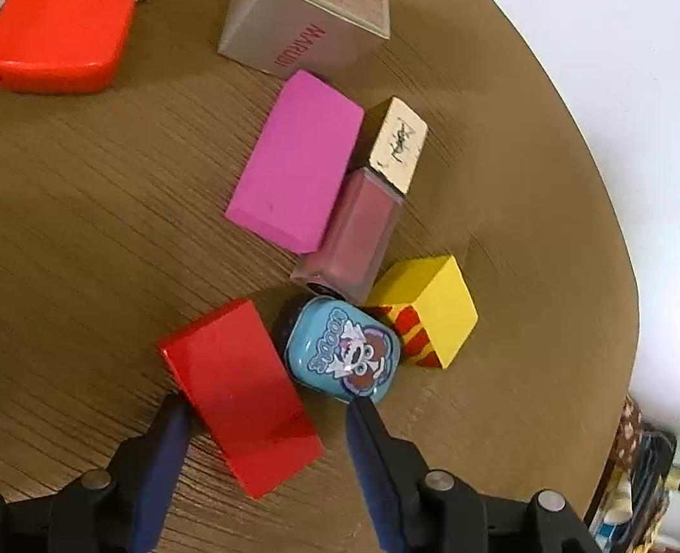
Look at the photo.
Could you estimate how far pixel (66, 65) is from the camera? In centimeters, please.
7.6 cm

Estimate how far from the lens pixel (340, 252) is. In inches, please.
4.9 in

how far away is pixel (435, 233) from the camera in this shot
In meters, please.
0.172 m

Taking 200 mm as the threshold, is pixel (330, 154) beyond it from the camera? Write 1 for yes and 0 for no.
0

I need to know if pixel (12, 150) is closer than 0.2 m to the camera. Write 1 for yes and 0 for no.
1

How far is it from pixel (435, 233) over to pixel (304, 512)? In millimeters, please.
130 mm

